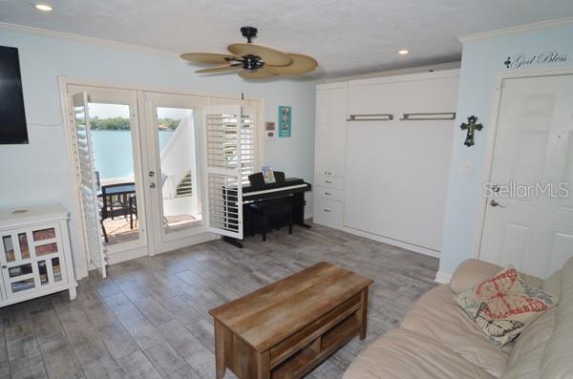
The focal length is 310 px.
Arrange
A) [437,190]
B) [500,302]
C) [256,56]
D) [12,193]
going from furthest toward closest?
1. [437,190]
2. [12,193]
3. [256,56]
4. [500,302]

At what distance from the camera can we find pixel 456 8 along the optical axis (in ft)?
7.18

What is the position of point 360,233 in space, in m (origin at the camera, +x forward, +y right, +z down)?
(4.69, 1.13, 0.67)

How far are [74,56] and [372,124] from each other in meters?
3.57

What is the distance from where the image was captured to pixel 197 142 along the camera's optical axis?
4145 millimetres

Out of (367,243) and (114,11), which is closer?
(114,11)

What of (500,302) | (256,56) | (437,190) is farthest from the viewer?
(437,190)

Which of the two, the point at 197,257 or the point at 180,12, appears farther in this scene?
the point at 197,257

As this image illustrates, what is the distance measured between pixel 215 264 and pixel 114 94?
220 cm

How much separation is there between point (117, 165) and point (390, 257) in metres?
3.47

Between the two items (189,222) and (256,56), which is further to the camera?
(189,222)

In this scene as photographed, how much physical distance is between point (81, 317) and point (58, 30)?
2.56m

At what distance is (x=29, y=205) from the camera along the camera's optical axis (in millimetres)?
2926

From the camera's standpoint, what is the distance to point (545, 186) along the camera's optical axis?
263 cm

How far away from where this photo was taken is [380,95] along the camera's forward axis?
4172mm

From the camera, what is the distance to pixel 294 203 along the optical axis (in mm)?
5035

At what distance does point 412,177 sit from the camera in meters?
4.02

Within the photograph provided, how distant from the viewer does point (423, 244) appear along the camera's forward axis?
4023mm

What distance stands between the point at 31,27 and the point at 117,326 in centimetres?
270

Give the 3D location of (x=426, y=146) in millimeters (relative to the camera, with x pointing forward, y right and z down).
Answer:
(3848, 1757, -540)

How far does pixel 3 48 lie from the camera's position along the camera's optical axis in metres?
2.66

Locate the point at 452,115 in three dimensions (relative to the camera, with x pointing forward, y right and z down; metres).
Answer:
(3.55, 1.92, -0.86)

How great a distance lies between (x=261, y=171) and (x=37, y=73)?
9.21ft
